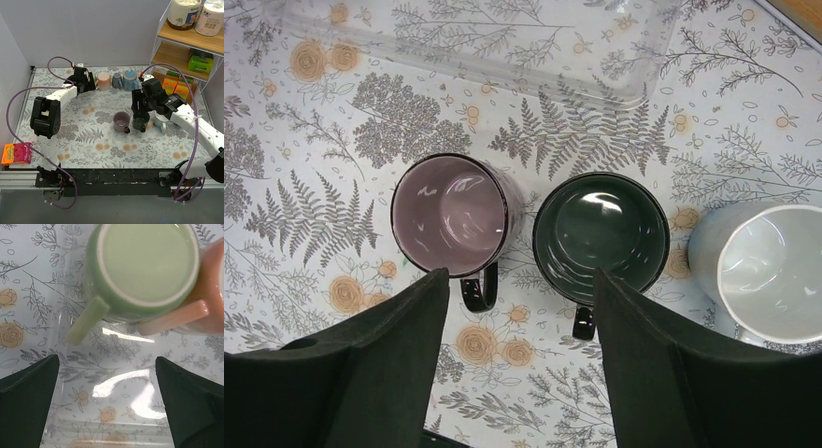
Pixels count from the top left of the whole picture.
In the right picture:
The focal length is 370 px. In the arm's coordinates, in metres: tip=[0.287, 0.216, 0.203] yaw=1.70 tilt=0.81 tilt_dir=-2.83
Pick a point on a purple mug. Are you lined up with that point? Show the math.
Purple mug: at (451, 213)
Spot straight below the gripper: (560, 234)
Offset right in the image ~ -0.102 m
Offset up in the image ~ 0.016 m
Image right, in the arm's axes = (cos(yaw), sin(yaw)) = (cos(1.70), sin(1.70)) = (-0.129, 0.992)
Image up, in the arm's axes = (-sin(yaw), cos(yaw)) = (-0.992, -0.129)
Move = offset right * image right + offset up * image up = -0.102 * (-0.129, 0.992) + 0.016 * (-0.992, -0.129) = (-0.003, -0.103) m
New position = tip + move = (0.287, 0.216) + (-0.003, -0.103) = (0.284, 0.113) m
Distance to move = sqrt((-0.003)**2 + (-0.103)**2) = 0.103 m
Lined up (within 0.02 m)? 0.103 >= 0.02, so no
